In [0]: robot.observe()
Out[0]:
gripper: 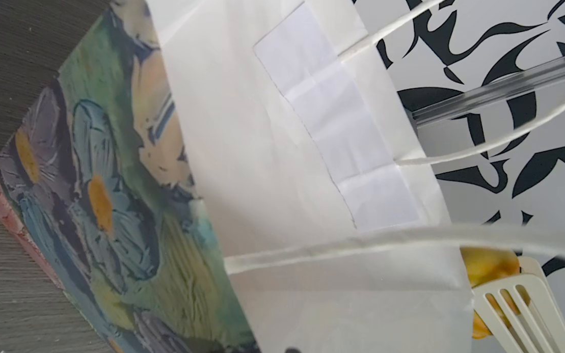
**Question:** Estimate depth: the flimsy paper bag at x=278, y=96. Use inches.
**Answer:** 8.1 inches

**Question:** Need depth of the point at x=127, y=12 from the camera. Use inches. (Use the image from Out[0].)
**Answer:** 3.1 inches

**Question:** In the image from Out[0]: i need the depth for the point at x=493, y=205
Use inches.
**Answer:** 32.6 inches

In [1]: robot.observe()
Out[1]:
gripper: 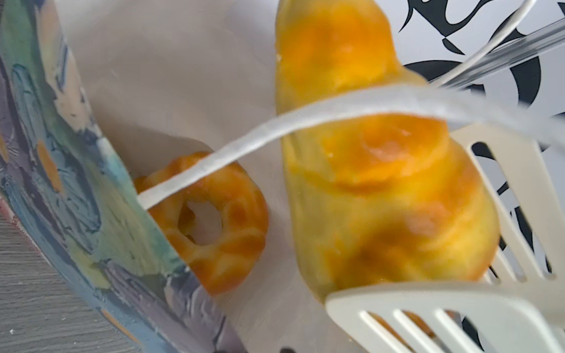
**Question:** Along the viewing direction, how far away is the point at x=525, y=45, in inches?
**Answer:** 30.7 inches

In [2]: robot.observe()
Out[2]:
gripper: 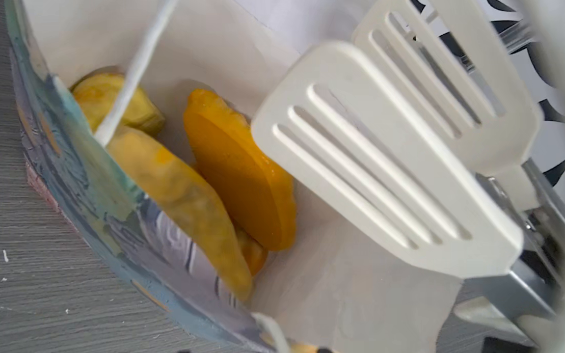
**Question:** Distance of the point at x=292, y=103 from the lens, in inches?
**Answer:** 3.8 inches

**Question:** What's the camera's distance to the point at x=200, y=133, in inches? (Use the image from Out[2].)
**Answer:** 9.6 inches

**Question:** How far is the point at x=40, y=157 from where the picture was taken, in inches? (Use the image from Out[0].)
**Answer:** 5.5 inches

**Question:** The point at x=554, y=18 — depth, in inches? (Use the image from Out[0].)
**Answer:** 26.2 inches

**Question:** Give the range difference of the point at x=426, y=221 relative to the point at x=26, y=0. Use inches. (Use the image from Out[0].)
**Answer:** -3.6 inches

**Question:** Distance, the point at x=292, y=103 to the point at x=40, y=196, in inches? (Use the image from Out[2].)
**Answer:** 12.1 inches

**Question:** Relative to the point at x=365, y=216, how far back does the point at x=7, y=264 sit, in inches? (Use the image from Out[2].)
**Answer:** 6.1 inches

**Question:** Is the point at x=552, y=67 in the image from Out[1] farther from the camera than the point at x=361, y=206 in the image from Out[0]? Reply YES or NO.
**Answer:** YES

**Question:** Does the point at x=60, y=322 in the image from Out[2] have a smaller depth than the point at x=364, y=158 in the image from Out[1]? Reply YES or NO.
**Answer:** NO

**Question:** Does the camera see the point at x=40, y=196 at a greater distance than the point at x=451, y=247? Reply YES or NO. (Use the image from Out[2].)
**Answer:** YES

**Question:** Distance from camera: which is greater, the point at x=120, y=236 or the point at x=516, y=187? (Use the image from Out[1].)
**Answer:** the point at x=516, y=187

